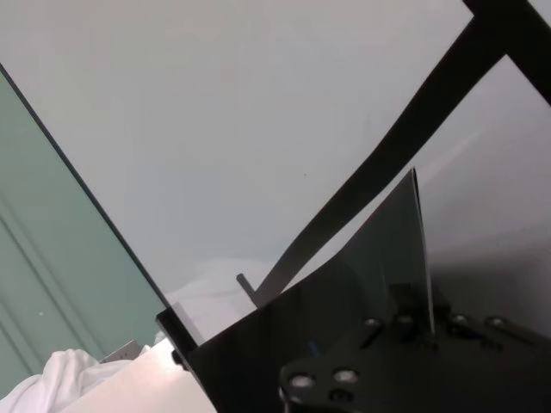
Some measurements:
- Quick check: how far is pixel (195, 304) from pixel (210, 159)? (in cm) A rough figure will do.
- 26 centimeters
- camera to the white cloth distance pls
(in cm) A rough figure will do.
- 126 centimeters
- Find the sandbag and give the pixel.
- Not in view
